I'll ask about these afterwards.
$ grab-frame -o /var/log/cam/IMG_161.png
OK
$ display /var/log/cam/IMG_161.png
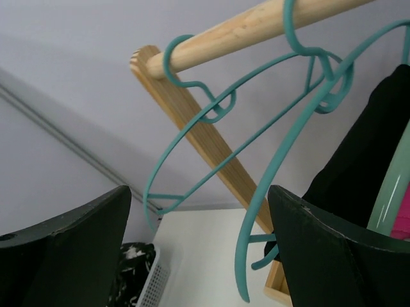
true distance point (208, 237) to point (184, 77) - 52.5 cm
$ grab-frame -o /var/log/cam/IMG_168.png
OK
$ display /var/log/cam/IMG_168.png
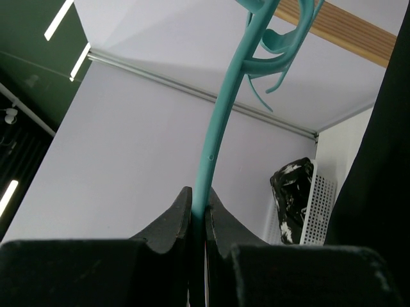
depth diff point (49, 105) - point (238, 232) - 257.9 cm
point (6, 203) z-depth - 258.8 cm
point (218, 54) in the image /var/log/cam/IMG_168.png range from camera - 76.7 cm
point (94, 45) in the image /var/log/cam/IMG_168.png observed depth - 90.1 cm
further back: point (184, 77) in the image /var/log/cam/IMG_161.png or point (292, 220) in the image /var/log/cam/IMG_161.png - Point (184, 77) in the image /var/log/cam/IMG_161.png
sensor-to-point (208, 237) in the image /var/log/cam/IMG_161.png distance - 81.8 cm
